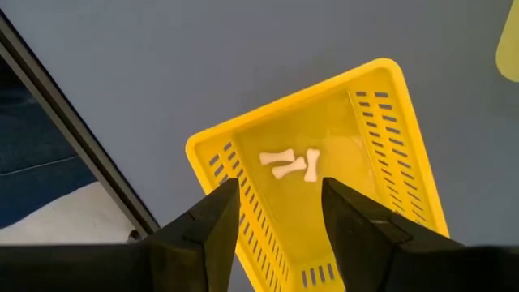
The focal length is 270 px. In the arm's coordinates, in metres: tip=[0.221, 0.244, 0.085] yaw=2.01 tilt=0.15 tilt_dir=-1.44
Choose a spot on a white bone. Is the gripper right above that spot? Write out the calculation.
White bone: pixel (298, 165)
Spot straight below the gripper: (291, 135)
Error right in the image: about 0.005 m
Error up in the image: about -0.021 m
Image right, in the arm's axes = (cos(yaw), sin(yaw)) = (cos(2.01), sin(2.01)) = (-0.425, 0.905)
Image up, in the arm's axes = (-sin(yaw), cos(yaw)) = (-0.905, -0.425)
Move = error right * image right + error up * image up = 0.005 * (-0.425, 0.905) + (-0.021) * (-0.905, -0.425) = (0.017, 0.013) m
Goal = tip + move = (0.221, 0.244) + (0.017, 0.013) = (0.238, 0.257) m
Length of the move = sqrt(0.017^2 + 0.013^2) = 0.021 m
Lined up (within 0.02 m)? 0.021 >= 0.02, so no
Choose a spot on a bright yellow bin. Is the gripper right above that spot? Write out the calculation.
Bright yellow bin: pixel (349, 118)
Spot straight below the gripper: (291, 135)
Error right in the image: about 0.039 m
Error up in the image: about 0.013 m
Image right, in the arm's axes = (cos(yaw), sin(yaw)) = (cos(2.01), sin(2.01)) = (-0.425, 0.905)
Image up, in the arm's axes = (-sin(yaw), cos(yaw)) = (-0.905, -0.425)
Move = error right * image right + error up * image up = 0.039 * (-0.425, 0.905) + 0.013 * (-0.905, -0.425) = (-0.028, 0.030) m
Goal = tip + move = (0.221, 0.244) + (-0.028, 0.030) = (0.193, 0.274) m
Length of the move = sqrt((-0.028)^2 + 0.030^2) = 0.041 m
Lined up (within 0.02 m)? 0.041 >= 0.02, so no
